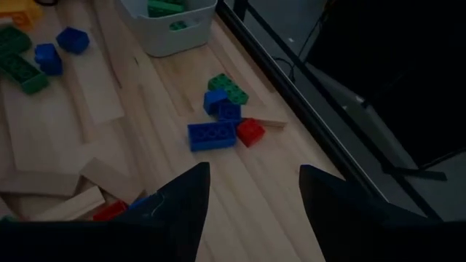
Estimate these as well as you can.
A grasp on the blue brick at (212,135) requires a jaw opening of about 3.6 centimeters.
The longest side of the blue brick at (212,135) is approximately 6.6 centimeters.
The distance from the camera to the pale plastic bin is 38.9 centimeters.
